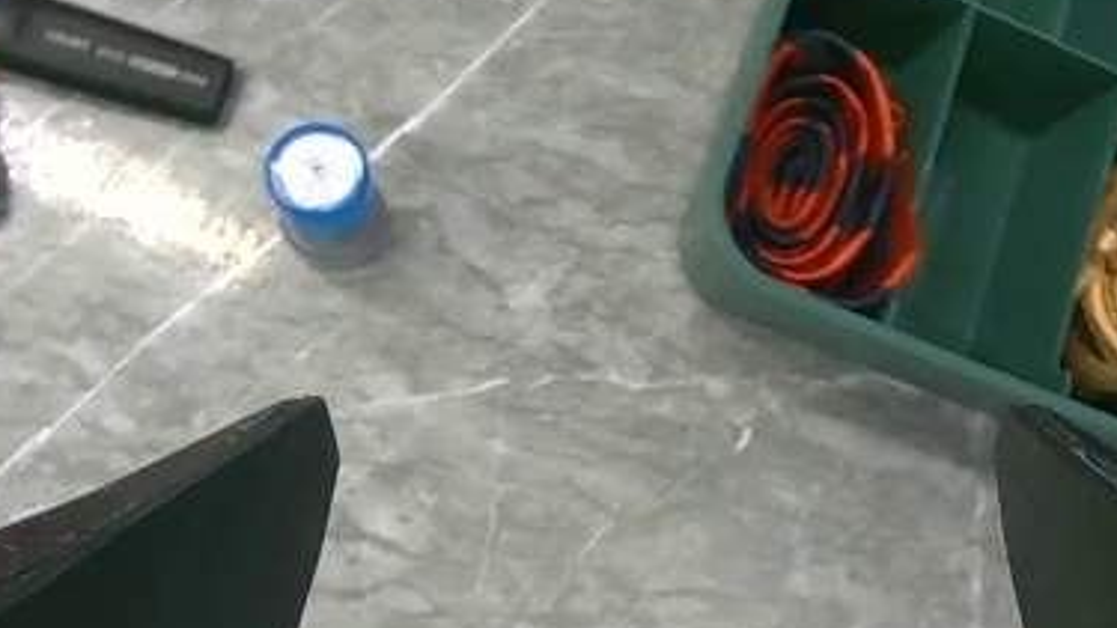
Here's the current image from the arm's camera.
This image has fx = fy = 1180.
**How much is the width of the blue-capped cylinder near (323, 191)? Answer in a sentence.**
The width across the blue-capped cylinder near (323, 191) works out to 2.7 centimeters.

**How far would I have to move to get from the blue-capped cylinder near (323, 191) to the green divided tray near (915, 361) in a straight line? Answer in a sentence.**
The Euclidean distance from the blue-capped cylinder near (323, 191) to the green divided tray near (915, 361) measures 17.6 centimeters.

